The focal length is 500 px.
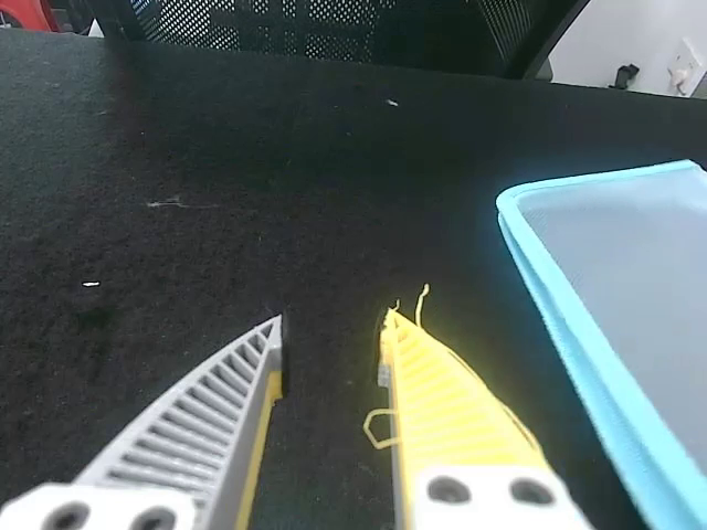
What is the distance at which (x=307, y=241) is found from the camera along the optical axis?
284mm

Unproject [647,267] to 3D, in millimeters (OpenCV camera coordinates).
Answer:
(155, 5, 254)

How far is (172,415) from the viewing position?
3.75 inches

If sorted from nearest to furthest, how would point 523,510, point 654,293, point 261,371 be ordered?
point 523,510 < point 261,371 < point 654,293

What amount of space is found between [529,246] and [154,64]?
338mm

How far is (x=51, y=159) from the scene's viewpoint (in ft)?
1.081

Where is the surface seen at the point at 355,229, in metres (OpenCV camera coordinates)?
(0.009, -0.017, 0.291)

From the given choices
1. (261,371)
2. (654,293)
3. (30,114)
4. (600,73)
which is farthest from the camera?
(600,73)

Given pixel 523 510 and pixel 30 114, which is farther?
pixel 30 114

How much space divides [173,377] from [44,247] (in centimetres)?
11.7

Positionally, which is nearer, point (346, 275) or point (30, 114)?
point (346, 275)

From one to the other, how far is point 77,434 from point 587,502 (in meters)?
0.204

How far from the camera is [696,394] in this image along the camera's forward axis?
224 millimetres

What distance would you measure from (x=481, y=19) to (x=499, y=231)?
13.14 inches

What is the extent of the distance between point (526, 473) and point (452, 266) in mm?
200

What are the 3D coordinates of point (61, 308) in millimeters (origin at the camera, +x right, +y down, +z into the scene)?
(-138, 25, 250)

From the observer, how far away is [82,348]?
23.4 centimetres

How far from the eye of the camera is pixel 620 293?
245 mm

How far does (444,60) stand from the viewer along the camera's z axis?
22.64 inches

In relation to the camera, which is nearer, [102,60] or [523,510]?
[523,510]

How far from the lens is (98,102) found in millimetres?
377

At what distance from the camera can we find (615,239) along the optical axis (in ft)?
0.876

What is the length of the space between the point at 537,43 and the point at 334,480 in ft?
1.501
